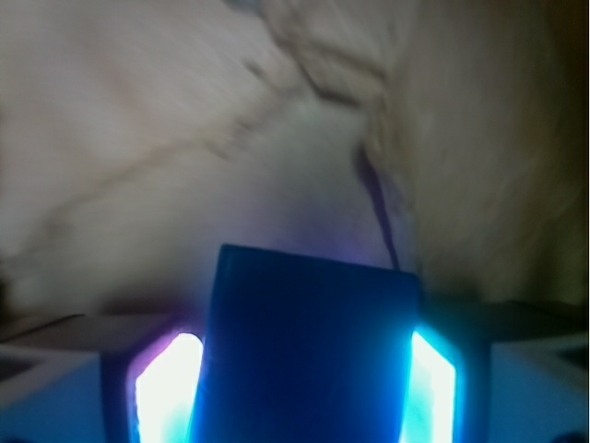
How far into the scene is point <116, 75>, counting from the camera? 3.4 in
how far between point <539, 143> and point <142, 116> 4.8 in
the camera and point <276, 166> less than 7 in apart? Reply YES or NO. YES
